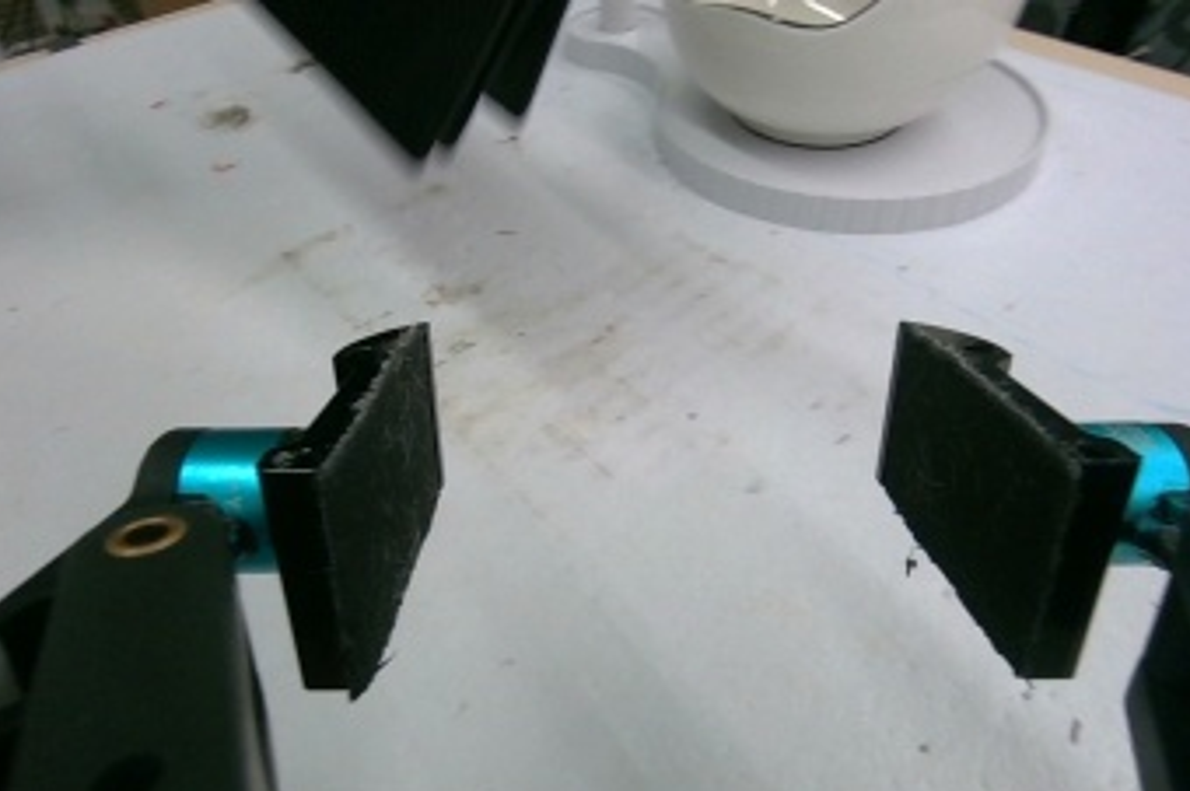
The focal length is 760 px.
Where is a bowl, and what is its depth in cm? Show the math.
Pixel: (827, 71)
Edge pixels: (687, 73), (974, 73)
Size in pixels = 974 − 687 = 287 px
Actual size ≈ 10.6 cm
Depth = focal length × actual size ÷ size in pixels = 760 × 10.6 ÷ 287 = 28.1 cm
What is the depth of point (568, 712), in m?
0.171
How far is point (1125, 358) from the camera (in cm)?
23.5
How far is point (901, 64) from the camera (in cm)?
26.3
